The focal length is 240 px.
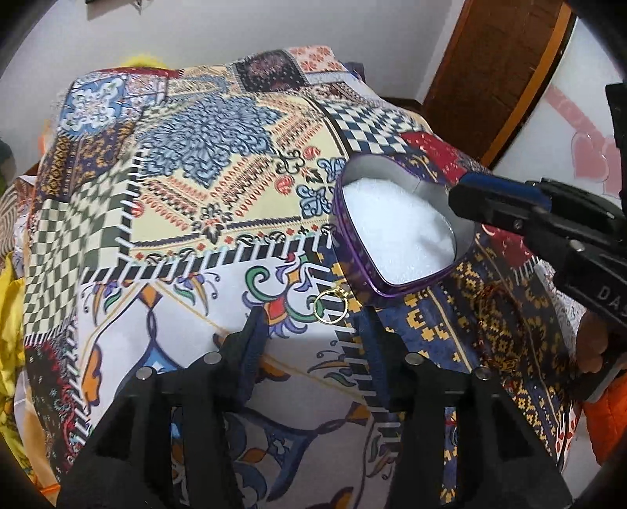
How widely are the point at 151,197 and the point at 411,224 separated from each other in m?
0.18

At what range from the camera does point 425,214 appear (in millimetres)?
155

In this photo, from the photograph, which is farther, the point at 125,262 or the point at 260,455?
the point at 125,262

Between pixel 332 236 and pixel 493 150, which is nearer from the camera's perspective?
pixel 332 236

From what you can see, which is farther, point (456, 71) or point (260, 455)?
point (456, 71)

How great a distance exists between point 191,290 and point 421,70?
2235 mm

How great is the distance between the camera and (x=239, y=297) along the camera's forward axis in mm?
123

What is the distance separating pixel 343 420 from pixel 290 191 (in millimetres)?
147

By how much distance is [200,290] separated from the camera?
0.12 meters

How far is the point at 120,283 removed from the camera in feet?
0.33

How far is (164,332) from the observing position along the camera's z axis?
9.6 cm

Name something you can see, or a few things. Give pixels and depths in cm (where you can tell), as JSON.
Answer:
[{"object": "thin gold ring", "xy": [331, 307]}, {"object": "wooden door", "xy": [498, 71]}, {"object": "purple heart-shaped tin", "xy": [355, 251], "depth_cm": 12.5}, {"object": "patchwork bedspread", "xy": [188, 219], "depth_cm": 13.6}]

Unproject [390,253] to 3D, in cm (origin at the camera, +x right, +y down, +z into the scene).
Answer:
(4.4, 0.0, 13.6)

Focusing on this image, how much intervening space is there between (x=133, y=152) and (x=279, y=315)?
18.2 cm

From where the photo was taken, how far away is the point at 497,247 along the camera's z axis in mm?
168

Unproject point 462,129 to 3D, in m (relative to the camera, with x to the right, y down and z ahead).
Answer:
(1.141, -0.950, 1.427)

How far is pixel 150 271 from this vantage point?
11.3 centimetres

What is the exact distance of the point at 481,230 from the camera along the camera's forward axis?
0.586ft
